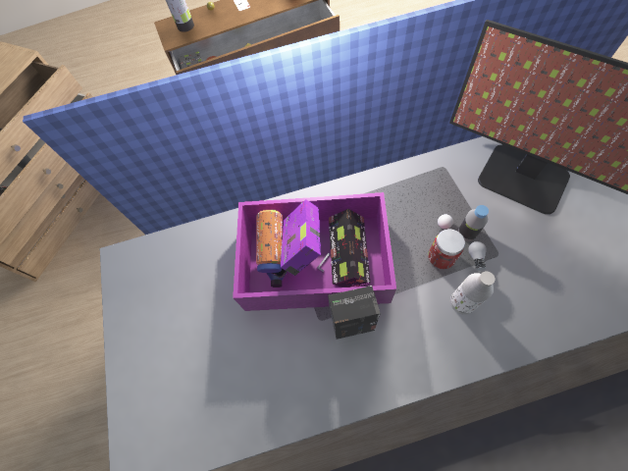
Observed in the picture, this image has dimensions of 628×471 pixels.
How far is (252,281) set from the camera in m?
1.03

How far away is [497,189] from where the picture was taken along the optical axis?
1087mm

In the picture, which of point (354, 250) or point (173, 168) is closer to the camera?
point (354, 250)

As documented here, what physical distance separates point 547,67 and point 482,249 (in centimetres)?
43.5

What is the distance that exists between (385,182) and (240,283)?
52.3cm

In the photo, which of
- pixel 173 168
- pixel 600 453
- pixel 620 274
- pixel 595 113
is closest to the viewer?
pixel 600 453

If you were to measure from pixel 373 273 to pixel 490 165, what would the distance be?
490mm

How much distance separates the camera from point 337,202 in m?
1.00

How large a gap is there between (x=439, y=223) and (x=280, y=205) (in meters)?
0.43

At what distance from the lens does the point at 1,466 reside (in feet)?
5.30

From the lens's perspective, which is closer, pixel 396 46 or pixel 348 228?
pixel 348 228

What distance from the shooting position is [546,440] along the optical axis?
814mm

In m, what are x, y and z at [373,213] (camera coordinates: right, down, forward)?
(0.166, -0.062, 1.060)

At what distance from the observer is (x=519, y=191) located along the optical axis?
1079mm

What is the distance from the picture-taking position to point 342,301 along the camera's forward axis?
0.81 meters

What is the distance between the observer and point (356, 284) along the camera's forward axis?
95.5 cm

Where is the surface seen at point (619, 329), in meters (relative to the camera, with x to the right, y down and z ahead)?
(0.732, 0.225, 0.910)
